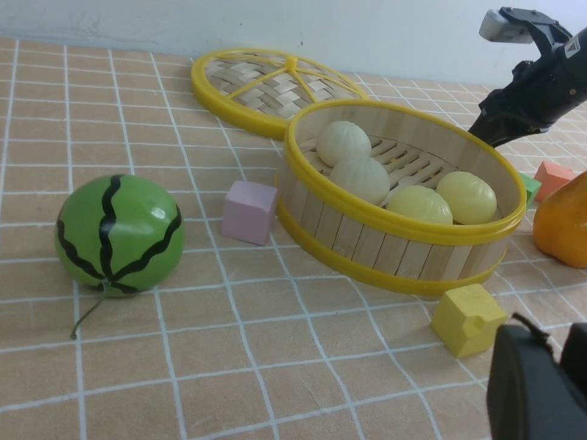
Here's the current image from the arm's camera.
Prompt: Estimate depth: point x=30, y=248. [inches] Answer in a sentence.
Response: By my estimate, point x=30, y=248 is 15.3 in from the camera.

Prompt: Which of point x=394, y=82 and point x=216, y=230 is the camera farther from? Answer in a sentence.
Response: Of point x=394, y=82 and point x=216, y=230, the camera is farther from point x=394, y=82.

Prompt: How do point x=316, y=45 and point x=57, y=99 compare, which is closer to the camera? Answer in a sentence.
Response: Of point x=316, y=45 and point x=57, y=99, the one in front from the camera's view is point x=57, y=99.

